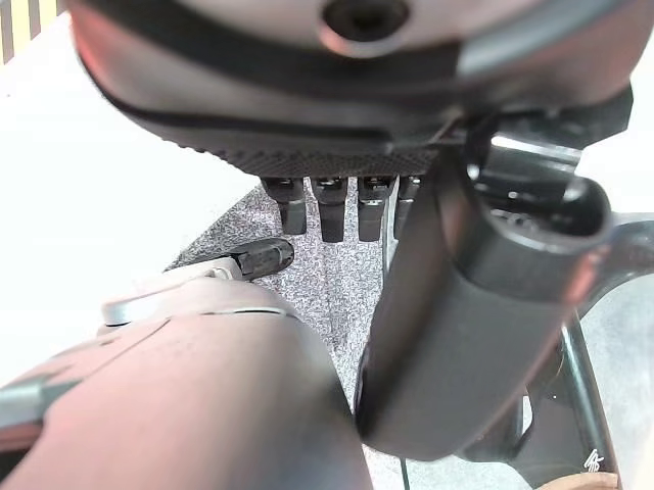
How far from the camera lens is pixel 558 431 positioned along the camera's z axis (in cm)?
39.2

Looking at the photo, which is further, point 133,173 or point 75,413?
point 133,173

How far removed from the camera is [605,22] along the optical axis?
0.138 feet

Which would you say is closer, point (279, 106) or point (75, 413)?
point (279, 106)

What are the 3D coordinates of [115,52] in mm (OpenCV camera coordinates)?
(-35, -32, 48)

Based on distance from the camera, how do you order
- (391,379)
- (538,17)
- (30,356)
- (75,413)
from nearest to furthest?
1. (538,17)
2. (391,379)
3. (75,413)
4. (30,356)

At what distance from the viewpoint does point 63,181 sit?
52.9 cm

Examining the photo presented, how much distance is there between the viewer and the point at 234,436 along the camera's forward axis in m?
0.076

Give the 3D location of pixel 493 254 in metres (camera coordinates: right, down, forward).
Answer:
(0.025, -0.001, 0.052)

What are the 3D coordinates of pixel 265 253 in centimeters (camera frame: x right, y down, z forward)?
(-15.0, -0.9, 60.9)

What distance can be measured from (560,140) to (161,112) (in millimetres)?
70

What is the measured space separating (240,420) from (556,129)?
0.304 feet

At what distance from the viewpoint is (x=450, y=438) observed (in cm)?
8.6

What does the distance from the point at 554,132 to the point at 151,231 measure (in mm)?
637

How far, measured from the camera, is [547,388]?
0.395 meters

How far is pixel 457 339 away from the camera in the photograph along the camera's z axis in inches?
2.51

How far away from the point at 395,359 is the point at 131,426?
0.086 meters

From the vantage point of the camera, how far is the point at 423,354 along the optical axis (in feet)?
0.228

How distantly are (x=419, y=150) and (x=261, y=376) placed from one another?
0.078 m

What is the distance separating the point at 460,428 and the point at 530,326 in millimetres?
40

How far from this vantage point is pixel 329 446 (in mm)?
78

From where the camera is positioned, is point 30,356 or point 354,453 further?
point 30,356

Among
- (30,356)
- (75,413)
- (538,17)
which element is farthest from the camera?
(30,356)
